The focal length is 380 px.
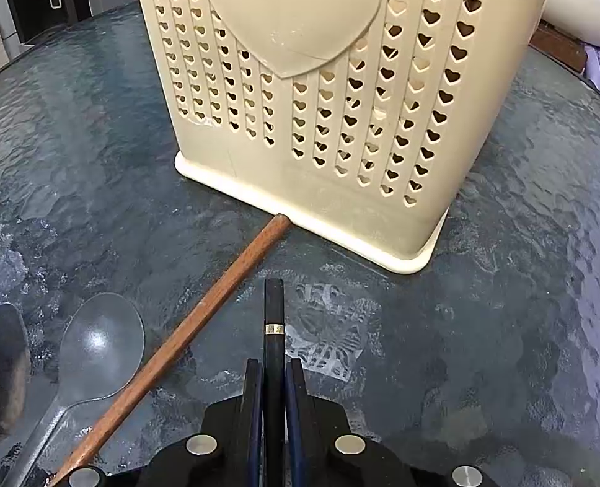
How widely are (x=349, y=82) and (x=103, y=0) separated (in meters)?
0.865

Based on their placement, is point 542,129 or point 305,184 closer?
point 305,184

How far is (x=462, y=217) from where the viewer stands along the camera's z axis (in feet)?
0.598

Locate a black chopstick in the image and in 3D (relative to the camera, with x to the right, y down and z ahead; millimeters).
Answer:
(273, 307), at (-10, 23, 138)

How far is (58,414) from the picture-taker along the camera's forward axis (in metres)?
0.111

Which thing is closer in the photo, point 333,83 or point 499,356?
point 333,83

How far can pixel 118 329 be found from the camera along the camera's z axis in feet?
0.442

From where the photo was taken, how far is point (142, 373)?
4.63 inches

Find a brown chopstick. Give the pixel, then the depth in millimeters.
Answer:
[173,350], 124 millimeters

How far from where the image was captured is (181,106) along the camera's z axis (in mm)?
153

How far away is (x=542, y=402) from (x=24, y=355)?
21.7 centimetres

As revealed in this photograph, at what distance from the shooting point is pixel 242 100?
0.135 m

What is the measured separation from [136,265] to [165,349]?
0.155 feet

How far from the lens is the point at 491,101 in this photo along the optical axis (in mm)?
90

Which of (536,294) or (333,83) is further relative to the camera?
(536,294)

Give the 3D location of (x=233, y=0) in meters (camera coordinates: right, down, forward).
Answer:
(-0.019, -0.076, 0.100)

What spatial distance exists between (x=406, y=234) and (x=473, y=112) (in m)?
0.060

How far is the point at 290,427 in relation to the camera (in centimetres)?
8.7

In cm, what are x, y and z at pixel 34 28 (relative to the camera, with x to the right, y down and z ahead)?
(-68.0, -59.1, 70.8)

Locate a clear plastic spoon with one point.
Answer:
[101,337]
